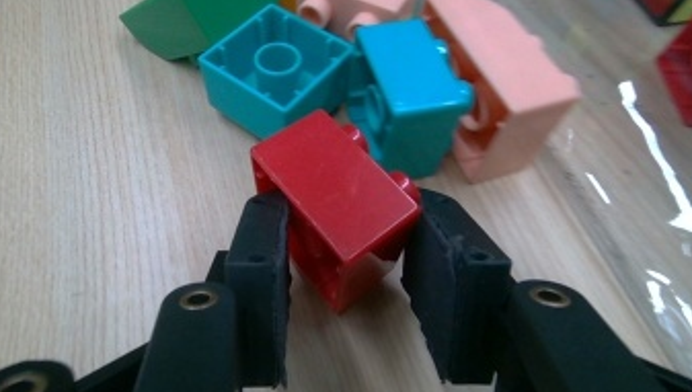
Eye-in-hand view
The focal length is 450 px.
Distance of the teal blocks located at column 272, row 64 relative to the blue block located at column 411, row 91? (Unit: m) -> approximately 0.044 m
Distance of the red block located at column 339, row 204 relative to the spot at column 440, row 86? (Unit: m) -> approximately 0.047 m
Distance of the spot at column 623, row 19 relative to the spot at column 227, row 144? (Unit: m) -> approximately 0.159 m
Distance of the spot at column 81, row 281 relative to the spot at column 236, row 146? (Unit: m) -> approximately 0.057 m
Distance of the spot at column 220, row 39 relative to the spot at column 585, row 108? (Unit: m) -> approximately 0.120 m
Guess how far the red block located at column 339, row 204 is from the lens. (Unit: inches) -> approximately 3.2 in
